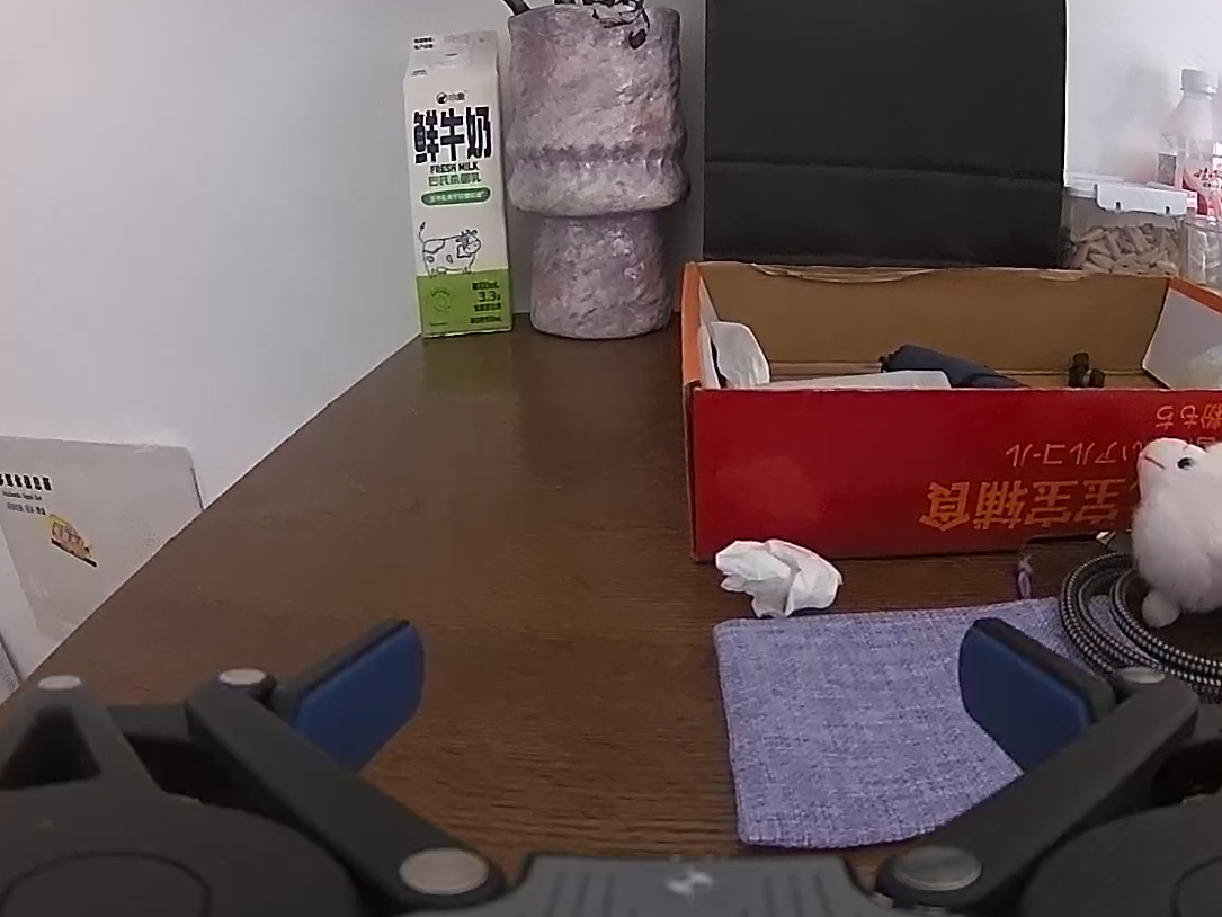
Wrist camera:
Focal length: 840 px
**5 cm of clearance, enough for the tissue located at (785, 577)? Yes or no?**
yes

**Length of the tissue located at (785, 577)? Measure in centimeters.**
4 cm

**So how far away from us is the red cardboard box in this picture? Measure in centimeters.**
30 cm

